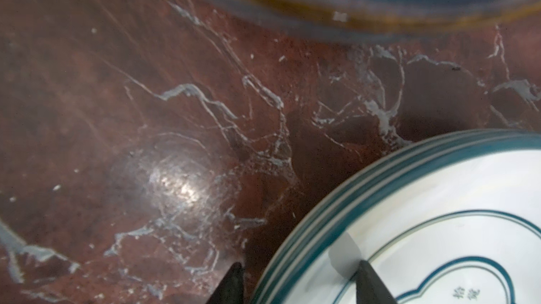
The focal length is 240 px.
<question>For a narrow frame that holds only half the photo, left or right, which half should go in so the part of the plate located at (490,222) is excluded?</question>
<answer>Left.</answer>
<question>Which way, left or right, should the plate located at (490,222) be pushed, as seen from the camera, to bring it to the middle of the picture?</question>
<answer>Left.</answer>
